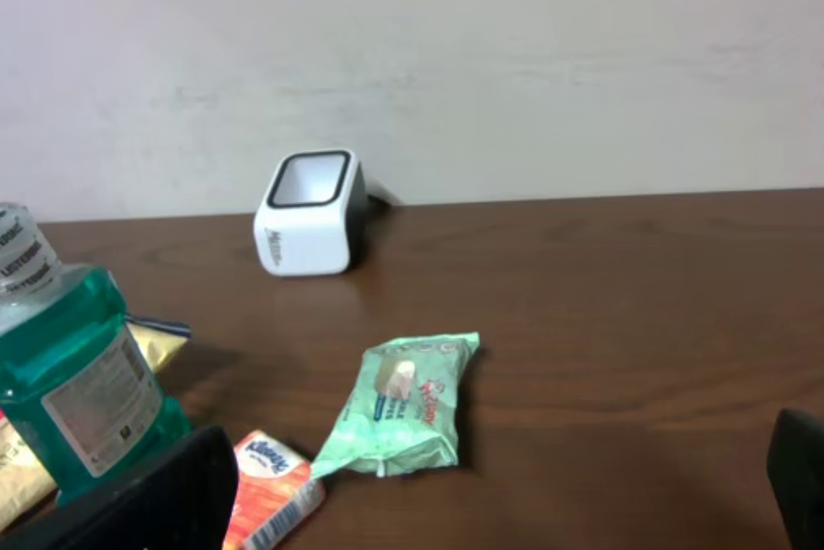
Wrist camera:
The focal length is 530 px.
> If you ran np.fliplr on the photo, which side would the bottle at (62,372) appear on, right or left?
right
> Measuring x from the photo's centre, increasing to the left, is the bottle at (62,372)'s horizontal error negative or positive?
positive
